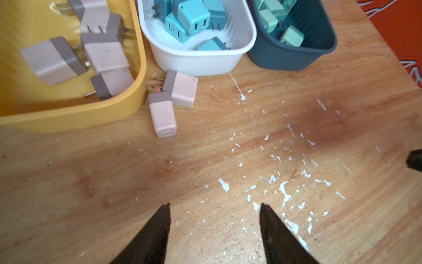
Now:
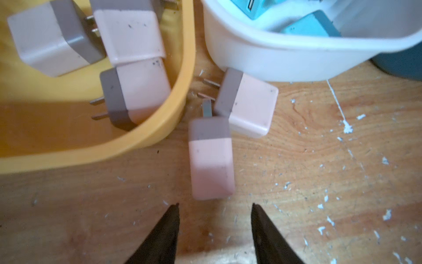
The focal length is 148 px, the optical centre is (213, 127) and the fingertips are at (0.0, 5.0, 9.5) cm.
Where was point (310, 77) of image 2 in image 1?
[216, 71]
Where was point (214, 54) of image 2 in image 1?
[159, 64]
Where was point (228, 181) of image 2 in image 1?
[171, 119]
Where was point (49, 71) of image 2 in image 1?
[51, 81]
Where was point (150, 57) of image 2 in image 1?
[121, 67]
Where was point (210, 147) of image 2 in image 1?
[160, 105]
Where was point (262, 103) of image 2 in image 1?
[189, 86]
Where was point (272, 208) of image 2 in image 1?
[205, 143]
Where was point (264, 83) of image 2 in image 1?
[190, 76]
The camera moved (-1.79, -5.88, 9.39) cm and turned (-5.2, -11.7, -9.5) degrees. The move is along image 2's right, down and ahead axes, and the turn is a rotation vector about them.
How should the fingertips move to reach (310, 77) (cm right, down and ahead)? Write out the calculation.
Match in image 1: (216, 71)
Lens distortion: small
Corrected for the turn = (216, 71) rotated by (5.2, 11.7, 9.5) degrees = (259, 57)
Shift in x = 259 - 310 = -51 px
Pixels from centre = 259 - 213 = 46 px
Depth = (focal length · move right - pixels from centre · move ahead) / shift = (148 · (-1.79) - 46 · 9.39) / (-51) = (-264.92 - 431.94) / (-51) = -696.86 / (-51) = 13.7 cm
Right of the camera ≈ 9.0 cm
Down from the camera ≈ -4.4 cm
From the fingertips = (right, down, depth) - fingertips = (9.0, -4.4, 13.7) - (0.0, 5.0, 9.5) = (9.0, -9.4, 4.2) cm
Between the fingers? no
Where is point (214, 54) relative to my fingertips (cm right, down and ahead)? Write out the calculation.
Match in image 1: (159, 64)
Lens distortion: small
Corrected for the turn = (159, 64) rotated by (5.2, 11.7, 9.5) degrees = (202, 45)
Shift in x = 202 - 214 = -12 px
Pixels from centre = 202 - 213 = -11 px
Depth = (focal length · move right - pixels from centre · move ahead) / shift = (148 · (-1.79) - (-11) · 9.39) / (-12) = (-264.92 - (-103.29)) / (-12) = -161.63 / (-12) = 13.5 cm
Right of the camera ≈ 0.1 cm
Down from the camera ≈ -6.2 cm
From the fingertips = (right, down, depth) - fingertips = (0.1, -6.2, 13.5) - (0.0, 5.0, 9.5) = (0.1, -11.2, 4.0) cm
Between the fingers? no
